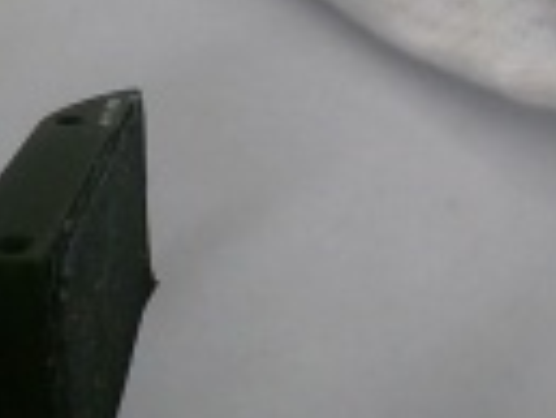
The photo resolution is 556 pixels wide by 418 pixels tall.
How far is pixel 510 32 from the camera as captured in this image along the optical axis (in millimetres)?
184

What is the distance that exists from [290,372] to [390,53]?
0.218 ft

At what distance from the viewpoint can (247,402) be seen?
14.9cm

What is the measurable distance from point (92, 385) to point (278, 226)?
8.2 centimetres

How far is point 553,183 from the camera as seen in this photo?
0.183m

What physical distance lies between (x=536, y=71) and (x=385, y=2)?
3.3 centimetres

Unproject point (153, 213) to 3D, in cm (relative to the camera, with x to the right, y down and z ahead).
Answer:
(-2.1, 0.1, 15.5)

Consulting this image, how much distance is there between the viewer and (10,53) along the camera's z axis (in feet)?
0.514

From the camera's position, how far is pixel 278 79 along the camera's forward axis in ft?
0.562

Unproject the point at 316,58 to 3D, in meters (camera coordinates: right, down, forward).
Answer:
(0.007, -0.029, 0.176)

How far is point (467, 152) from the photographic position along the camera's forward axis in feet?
0.587

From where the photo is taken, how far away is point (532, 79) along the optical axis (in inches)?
7.12

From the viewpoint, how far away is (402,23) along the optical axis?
0.584 ft

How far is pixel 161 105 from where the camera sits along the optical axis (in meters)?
0.162

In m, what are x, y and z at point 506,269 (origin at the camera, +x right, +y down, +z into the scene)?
(0.042, 0.011, 0.173)

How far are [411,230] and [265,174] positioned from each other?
0.094 ft

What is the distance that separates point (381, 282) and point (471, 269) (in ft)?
0.060
